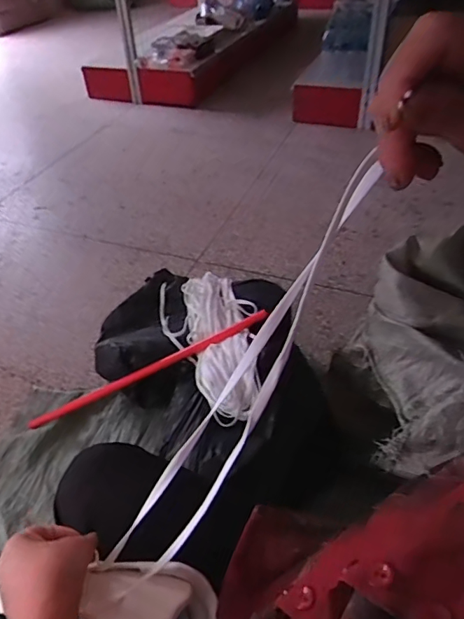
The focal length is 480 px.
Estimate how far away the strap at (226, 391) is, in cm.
36.1
